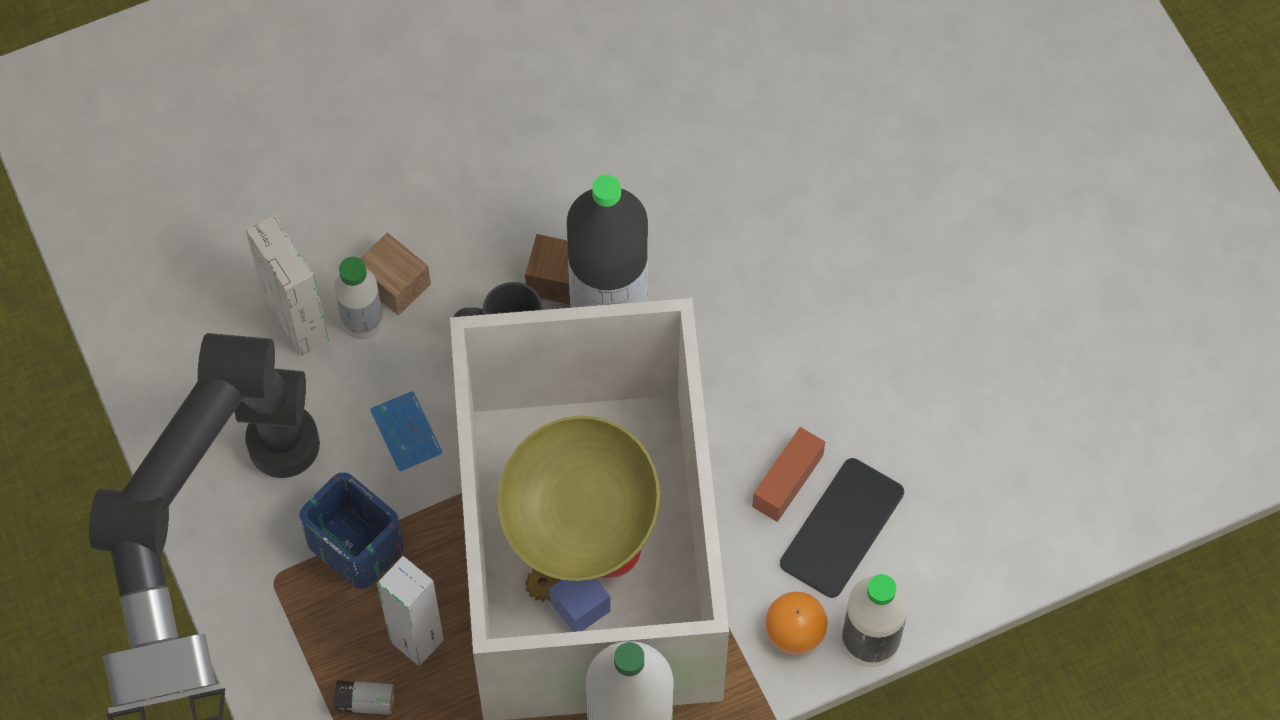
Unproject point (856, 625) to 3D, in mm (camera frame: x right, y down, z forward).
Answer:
(229, 281, 3030)

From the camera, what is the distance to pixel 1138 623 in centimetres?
402.0

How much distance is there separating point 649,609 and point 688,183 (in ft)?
1.763

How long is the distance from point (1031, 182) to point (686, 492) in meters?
0.571

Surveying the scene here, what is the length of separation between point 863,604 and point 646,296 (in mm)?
458

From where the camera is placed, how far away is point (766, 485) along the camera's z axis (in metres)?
3.167

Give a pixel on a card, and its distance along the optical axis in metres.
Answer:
(406, 431), 3.237 metres

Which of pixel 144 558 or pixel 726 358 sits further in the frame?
pixel 726 358

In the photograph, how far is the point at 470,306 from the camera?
130.15 inches

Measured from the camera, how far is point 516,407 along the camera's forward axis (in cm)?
324.5

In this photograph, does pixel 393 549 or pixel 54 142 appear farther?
pixel 54 142

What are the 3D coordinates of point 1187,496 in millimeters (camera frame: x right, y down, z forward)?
(614, 153, 3205)

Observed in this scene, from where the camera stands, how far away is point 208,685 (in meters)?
2.836

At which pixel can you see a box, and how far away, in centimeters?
[410, 610], 296.7 centimeters

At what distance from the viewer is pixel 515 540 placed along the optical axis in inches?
118.44

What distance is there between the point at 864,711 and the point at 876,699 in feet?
0.080

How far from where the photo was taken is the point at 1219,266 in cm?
332.9

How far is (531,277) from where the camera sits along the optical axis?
3266 millimetres
